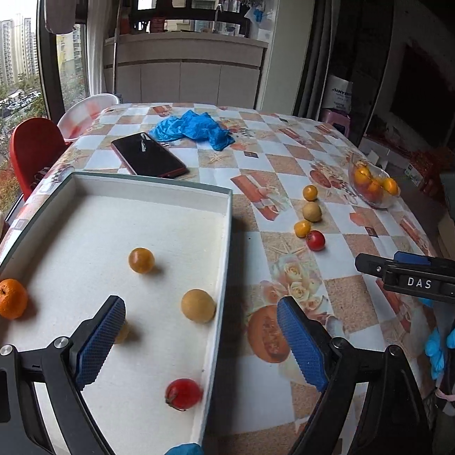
**The red tomato and the red chair: which of them is farther from the lens?
A) the red chair B) the red tomato**
A

**Work out whether the yellow fruit located at (x=141, y=260) or the dark phone is the more distant one.
A) the yellow fruit B) the dark phone**
B

**Width across the yellow fruit located at (x=141, y=260), please.
A) 4.5 cm B) 2.4 cm C) 1.2 cm D) 8.7 cm**
B

**I want the one farther from the camera, the tan fruit located at (x=197, y=305) or the white tray.
A) the tan fruit B) the white tray**
B

